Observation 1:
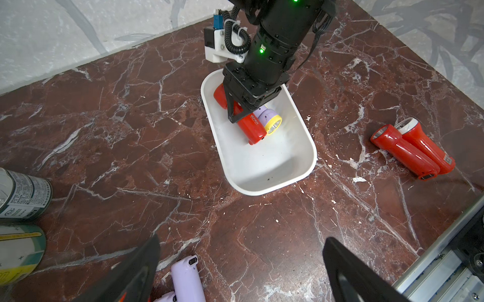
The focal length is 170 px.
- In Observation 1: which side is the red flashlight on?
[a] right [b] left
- [a] right
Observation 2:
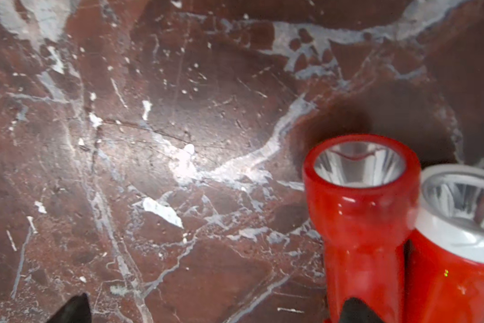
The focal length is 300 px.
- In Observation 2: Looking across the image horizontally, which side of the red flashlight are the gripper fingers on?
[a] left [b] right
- [a] left
